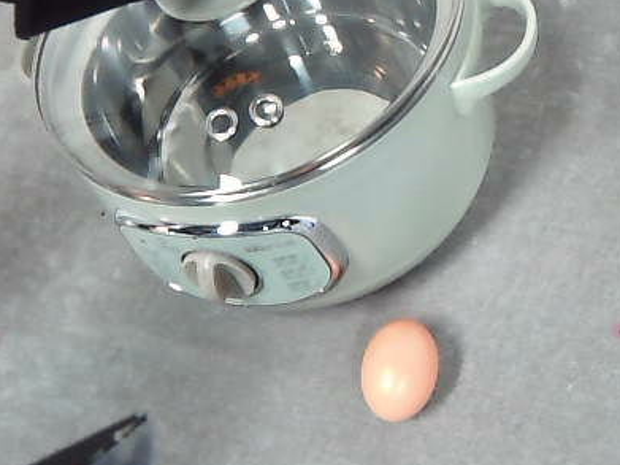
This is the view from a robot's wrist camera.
1. Measure the gap from the fingertips to the pot at (401, 205).
About 25.3 cm from the pot at (401, 205).
2. How far away is the egg at (401, 368) from the hand's fingertips?
Around 24.9 cm, I'd say.
